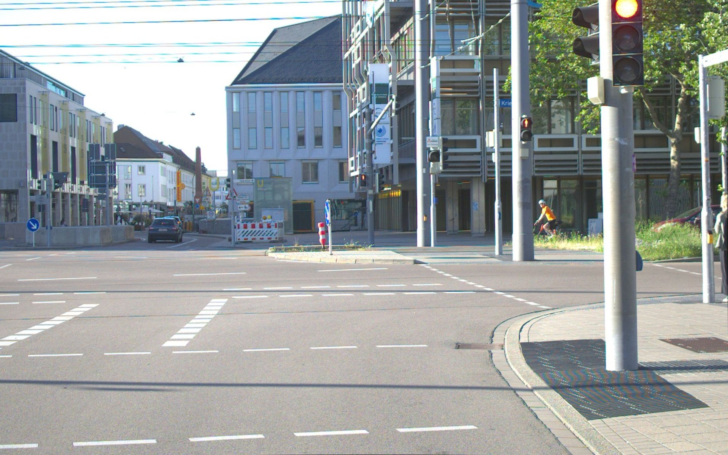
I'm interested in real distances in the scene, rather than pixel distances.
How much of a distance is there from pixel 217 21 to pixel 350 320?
2196 centimetres

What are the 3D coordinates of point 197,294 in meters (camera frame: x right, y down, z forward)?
(-2.68, 1.16, 21.21)

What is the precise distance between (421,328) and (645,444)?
7.40 m

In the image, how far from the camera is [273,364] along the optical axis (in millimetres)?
12317

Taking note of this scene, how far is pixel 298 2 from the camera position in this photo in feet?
112

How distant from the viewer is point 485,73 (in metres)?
66.7

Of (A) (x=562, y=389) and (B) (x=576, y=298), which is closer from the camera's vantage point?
(A) (x=562, y=389)

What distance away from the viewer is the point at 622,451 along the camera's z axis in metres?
8.01

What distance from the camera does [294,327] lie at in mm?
15726

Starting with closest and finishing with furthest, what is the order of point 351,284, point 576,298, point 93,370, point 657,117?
point 93,370 < point 576,298 < point 351,284 < point 657,117

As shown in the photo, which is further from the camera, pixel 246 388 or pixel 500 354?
pixel 500 354

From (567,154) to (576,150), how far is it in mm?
1276

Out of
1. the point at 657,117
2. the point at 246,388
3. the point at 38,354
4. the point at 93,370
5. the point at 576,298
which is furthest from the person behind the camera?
the point at 657,117

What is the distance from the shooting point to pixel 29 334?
15.0 metres

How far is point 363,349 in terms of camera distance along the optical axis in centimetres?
1334

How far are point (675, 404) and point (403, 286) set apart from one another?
13.5 metres

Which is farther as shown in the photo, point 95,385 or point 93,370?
point 93,370

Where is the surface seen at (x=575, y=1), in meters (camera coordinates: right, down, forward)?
(9.38, -9.63, 56.96)

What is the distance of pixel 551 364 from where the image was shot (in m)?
12.2

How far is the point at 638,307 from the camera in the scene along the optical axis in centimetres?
1839

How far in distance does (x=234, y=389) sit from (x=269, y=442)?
2.22 m

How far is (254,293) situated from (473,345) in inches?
316

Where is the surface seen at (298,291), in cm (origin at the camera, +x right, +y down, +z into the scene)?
(-106, 114, 2187)
